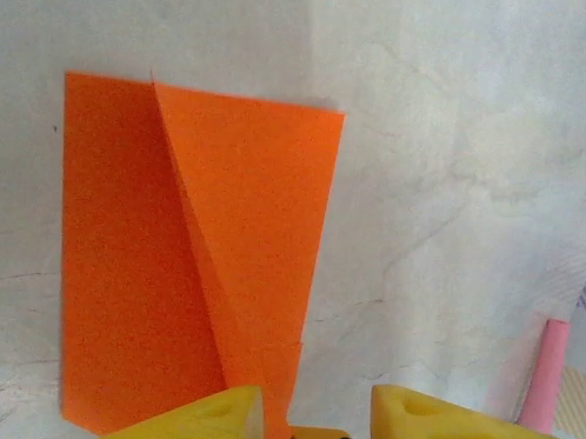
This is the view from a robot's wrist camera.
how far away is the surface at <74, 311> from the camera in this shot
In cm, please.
13.0

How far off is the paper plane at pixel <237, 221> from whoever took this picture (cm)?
15.9

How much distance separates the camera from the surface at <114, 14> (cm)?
11.6

